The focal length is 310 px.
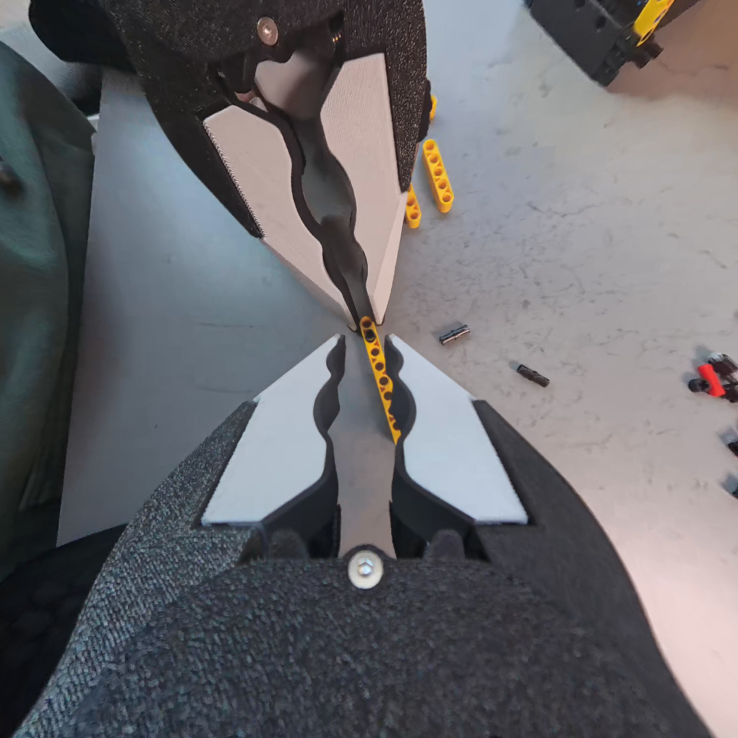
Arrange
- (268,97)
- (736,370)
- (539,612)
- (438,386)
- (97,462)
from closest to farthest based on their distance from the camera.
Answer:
(539,612) → (438,386) → (268,97) → (736,370) → (97,462)

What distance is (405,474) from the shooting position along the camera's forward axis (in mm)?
73

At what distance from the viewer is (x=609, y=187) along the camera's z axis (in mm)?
171

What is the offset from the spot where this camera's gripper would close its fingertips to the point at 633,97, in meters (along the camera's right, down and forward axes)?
(0.150, -0.139, 0.023)

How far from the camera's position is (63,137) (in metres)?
0.193

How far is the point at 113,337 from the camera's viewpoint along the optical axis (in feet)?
0.597

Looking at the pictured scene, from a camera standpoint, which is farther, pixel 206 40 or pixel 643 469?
pixel 643 469

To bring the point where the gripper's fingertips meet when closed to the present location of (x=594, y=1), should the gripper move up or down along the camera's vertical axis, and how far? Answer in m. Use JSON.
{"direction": "up", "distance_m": 0.171}

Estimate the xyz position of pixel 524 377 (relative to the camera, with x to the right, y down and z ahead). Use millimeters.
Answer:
(82, 5, 164)

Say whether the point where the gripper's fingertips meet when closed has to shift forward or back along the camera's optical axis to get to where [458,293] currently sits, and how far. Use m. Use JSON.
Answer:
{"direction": "forward", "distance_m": 0.019}

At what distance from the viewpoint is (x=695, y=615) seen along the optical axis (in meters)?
0.146

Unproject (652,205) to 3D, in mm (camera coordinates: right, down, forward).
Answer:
(154, -89, 168)

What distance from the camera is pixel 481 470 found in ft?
0.241

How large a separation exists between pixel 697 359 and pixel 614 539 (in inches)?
3.96

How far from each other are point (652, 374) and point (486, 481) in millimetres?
150

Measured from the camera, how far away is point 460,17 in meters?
0.188

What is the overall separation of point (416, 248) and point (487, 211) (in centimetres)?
4.5

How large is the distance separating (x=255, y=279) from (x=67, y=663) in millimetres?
167

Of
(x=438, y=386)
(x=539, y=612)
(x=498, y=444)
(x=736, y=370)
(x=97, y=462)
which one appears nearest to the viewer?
(x=539, y=612)

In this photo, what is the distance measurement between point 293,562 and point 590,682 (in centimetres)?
4.4

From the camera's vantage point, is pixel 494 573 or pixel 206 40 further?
pixel 206 40

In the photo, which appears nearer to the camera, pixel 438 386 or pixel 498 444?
pixel 498 444

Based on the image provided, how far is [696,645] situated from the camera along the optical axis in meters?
0.144

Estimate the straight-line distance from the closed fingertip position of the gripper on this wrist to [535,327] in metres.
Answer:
0.091

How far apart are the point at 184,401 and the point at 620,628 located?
0.632 feet

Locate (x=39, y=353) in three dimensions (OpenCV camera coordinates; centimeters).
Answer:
(-16.6, -0.8, 15.6)

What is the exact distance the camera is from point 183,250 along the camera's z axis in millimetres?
185
